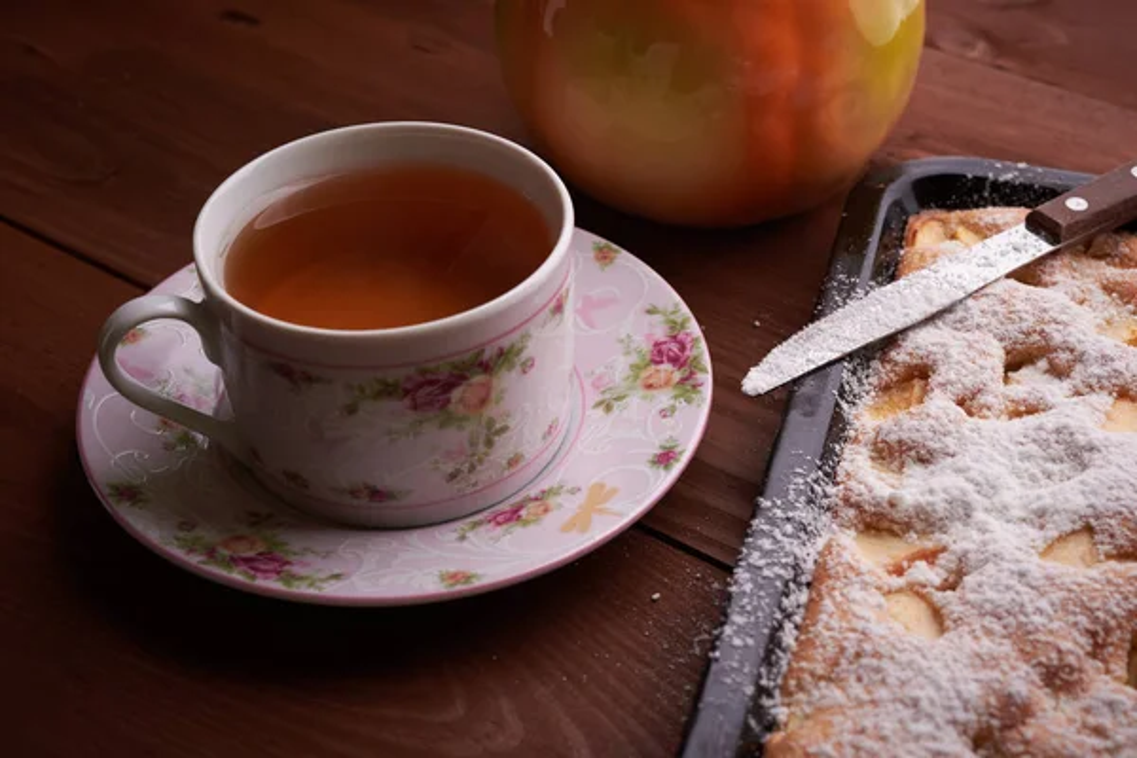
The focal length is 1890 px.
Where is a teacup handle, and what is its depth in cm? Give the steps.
Position in the image: (146, 393)
Opposite edges: (126, 304), (243, 459)
Size in pixels = √((243 − 126)² + (459 − 304)²) = 194 px
True size ≈ 4.5 cm
Distance from the camera = focal length × true size ÷ size in pixels = 1890 × 4.5 ÷ 194 = 43.8 cm
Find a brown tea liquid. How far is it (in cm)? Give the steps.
Position in the image: (387, 249)
Opposite edges: (224, 268), (546, 226)
Size in pixels = √((546 − 224)² + (268 − 226)²) = 325 px
True size ≈ 7.8 cm
Distance from the camera = focal length × true size ÷ size in pixels = 1890 × 7.8 ÷ 325 = 45.4 cm
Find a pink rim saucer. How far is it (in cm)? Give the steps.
Position in the image: (423, 559)
Opposite edges: (110, 508), (707, 412)
Size in pixels = √((707 − 110)² + (508 − 412)²) = 605 px
True size ≈ 14.2 cm
Distance from the camera = focal length × true size ÷ size in pixels = 1890 × 14.2 ÷ 605 = 44.4 cm
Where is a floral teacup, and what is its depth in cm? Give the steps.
Position in the image: (379, 381)
Opposite edges: (103, 332), (569, 374)
Size in pixels = √((569 − 103)² + (374 − 332)²) = 468 px
True size ≈ 10.6 cm
Distance from the camera = focal length × true size ÷ size in pixels = 1890 × 10.6 ÷ 468 = 42.8 cm
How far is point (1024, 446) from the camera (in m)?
0.45
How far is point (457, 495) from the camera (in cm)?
43.6
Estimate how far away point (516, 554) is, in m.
0.42
